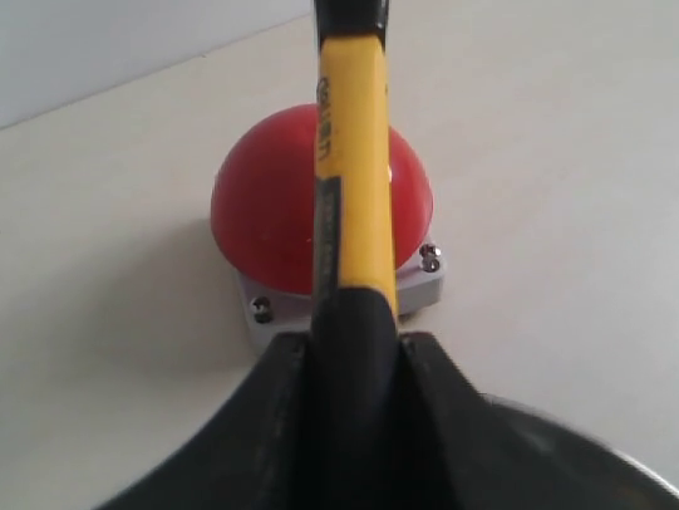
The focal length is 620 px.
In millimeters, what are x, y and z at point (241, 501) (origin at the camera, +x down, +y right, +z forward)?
(26, -10, 68)

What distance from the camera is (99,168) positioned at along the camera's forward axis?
1.056 feet

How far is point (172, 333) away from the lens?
0.877 feet

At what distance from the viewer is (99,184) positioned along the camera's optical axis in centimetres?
31.6

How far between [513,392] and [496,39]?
0.770ft

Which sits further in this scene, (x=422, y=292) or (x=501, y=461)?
(x=422, y=292)

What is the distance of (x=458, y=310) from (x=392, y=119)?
12.4 centimetres

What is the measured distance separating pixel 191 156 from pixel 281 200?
123 mm

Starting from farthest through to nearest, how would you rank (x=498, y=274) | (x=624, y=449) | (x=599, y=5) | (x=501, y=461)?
(x=599, y=5) > (x=498, y=274) > (x=624, y=449) > (x=501, y=461)

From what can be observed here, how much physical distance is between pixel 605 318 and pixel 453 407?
0.21 m

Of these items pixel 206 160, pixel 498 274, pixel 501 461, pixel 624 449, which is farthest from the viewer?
pixel 206 160

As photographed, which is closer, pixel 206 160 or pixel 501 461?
pixel 501 461

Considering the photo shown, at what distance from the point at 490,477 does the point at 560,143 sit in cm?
29.2

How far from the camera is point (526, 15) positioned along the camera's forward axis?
39.8 cm

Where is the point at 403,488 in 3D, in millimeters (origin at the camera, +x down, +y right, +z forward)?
(33, 9, 90)

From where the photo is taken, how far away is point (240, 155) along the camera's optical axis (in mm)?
238

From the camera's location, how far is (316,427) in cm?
9.4

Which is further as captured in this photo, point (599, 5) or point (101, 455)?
point (599, 5)

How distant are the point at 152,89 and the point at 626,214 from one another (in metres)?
0.27

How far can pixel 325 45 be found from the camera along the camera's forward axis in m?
0.12

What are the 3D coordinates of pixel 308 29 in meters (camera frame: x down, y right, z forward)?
(-0.145, -0.020, 0.389)

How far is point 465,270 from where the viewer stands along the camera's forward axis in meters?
0.28

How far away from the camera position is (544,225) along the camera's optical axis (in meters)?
0.30
